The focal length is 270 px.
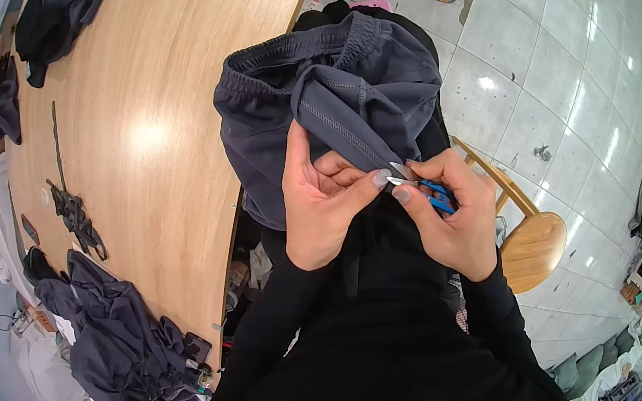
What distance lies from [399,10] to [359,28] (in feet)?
3.006

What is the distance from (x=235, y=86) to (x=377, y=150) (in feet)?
0.570

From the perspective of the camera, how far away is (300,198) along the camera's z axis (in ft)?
0.837

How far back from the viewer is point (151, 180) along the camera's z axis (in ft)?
1.327

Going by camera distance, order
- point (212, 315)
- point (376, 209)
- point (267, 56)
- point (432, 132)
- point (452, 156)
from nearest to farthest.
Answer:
point (452, 156), point (267, 56), point (432, 132), point (376, 209), point (212, 315)

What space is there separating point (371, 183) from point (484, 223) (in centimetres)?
11.4

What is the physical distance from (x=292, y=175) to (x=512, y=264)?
694 mm

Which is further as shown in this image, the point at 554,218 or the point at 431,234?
the point at 554,218

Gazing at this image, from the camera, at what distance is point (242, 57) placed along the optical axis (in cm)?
27.0

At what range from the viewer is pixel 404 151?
0.893 ft

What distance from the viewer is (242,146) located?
0.314 m

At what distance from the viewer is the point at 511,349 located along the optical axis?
0.272m

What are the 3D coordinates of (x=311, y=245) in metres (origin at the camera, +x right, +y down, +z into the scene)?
(-0.009, 0.044, 0.255)

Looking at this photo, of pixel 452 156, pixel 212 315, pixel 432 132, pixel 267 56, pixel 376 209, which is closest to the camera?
pixel 452 156

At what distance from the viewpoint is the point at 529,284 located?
618mm

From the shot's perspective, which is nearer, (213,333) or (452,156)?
(452,156)

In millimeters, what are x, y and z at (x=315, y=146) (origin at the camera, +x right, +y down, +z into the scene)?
(-6, -55, 265)

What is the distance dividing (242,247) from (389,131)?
75.1 cm

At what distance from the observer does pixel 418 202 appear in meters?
0.231

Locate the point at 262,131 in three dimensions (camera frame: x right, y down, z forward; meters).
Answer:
(-0.072, -0.083, 0.307)

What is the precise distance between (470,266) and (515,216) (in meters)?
1.504

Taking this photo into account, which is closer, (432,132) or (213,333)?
(432,132)

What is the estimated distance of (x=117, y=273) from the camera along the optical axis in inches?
20.75
